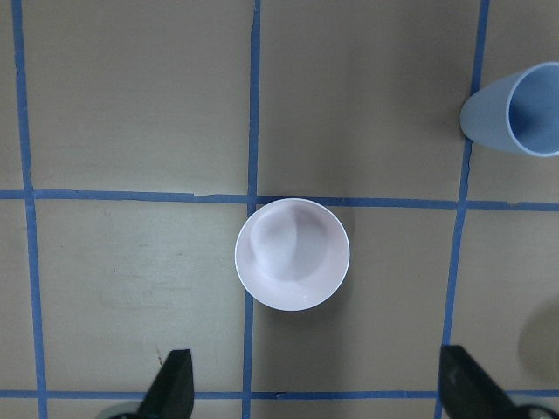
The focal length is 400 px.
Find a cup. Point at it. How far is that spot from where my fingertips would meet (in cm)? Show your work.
Where the fingertips would meet: pixel (313, 356), depth ≈ 16.0 cm
Cup: pixel (527, 118), depth ≈ 41.7 cm
Forward = object depth − fingertip depth = 41.7 − 16.0 = 25.7 cm
Right of the fingertips ≈ 24.1 cm
Down from the fingertips ≈ -15.3 cm
Total distance = √(forward² + right² + down²) = √(25.7² + 24.1² + (-15.3)²) = 38.4 cm
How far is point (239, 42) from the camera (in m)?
0.423
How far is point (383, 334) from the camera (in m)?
0.488
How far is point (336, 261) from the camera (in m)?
0.440
